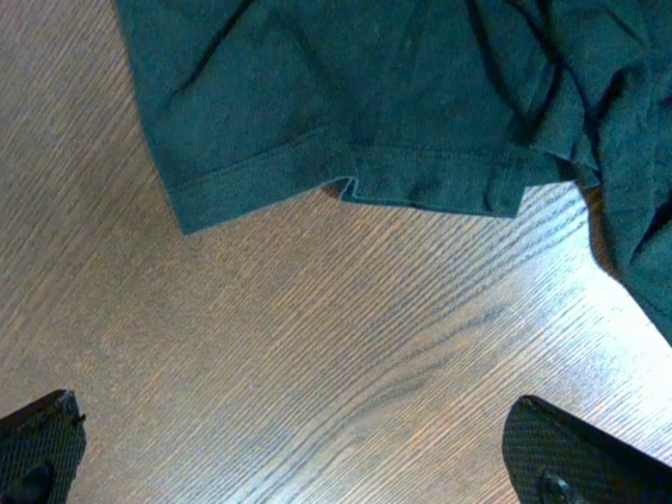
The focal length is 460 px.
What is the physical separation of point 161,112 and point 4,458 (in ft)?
0.568

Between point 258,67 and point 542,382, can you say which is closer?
point 258,67

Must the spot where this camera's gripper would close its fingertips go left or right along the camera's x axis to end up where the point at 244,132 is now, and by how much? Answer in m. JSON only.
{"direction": "left", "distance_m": 0.033}

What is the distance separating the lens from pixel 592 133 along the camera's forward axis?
19.4 centimetres

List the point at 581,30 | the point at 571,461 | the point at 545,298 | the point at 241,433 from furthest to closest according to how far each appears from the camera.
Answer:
1. the point at 241,433
2. the point at 545,298
3. the point at 581,30
4. the point at 571,461

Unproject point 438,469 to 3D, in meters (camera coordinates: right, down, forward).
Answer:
(0.053, 0.114, 0.244)

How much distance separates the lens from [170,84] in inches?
7.97

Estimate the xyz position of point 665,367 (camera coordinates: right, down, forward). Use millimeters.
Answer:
(155, 55, 229)

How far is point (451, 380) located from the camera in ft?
0.766

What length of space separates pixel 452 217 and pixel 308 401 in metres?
0.118

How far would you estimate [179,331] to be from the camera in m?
0.232

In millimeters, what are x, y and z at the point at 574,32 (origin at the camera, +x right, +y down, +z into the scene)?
(91, -84, 182)

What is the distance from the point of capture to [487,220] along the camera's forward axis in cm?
21.6

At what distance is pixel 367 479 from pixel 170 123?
0.688 ft

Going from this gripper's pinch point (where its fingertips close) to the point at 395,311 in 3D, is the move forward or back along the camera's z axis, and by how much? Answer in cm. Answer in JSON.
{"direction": "forward", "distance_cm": 13.2}

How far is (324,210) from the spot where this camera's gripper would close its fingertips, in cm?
13.3

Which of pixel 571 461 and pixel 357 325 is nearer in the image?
pixel 571 461

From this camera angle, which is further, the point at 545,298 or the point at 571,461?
the point at 545,298

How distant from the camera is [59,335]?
0.770 feet

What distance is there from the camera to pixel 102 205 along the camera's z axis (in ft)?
0.716

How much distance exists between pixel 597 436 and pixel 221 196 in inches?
6.93

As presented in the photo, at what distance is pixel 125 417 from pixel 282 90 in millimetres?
195

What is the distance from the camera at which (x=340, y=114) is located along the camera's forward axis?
200 mm

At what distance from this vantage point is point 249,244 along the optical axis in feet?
0.725

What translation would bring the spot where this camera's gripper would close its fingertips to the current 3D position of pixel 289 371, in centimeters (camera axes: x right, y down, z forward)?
(-1.5, 2.8, 14.0)

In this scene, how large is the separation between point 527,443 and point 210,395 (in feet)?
0.609

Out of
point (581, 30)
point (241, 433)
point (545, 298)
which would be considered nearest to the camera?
point (581, 30)
